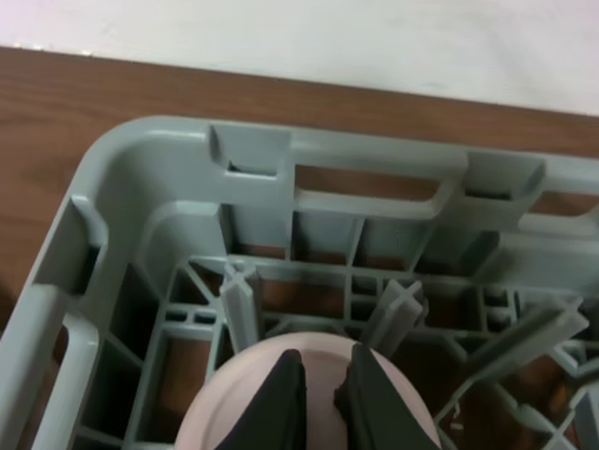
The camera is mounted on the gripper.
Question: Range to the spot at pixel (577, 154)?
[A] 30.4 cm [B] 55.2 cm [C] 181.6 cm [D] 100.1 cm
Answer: A

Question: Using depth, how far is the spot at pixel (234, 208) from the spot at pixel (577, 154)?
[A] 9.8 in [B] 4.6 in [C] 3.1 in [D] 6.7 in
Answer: A

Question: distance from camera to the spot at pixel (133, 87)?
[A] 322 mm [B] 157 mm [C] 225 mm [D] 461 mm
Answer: A

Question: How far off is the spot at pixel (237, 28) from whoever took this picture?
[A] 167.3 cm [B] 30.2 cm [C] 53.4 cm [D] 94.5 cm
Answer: B

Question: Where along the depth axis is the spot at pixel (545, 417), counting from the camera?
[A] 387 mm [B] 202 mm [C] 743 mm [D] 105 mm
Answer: B

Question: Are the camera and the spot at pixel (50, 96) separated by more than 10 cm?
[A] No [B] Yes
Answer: B

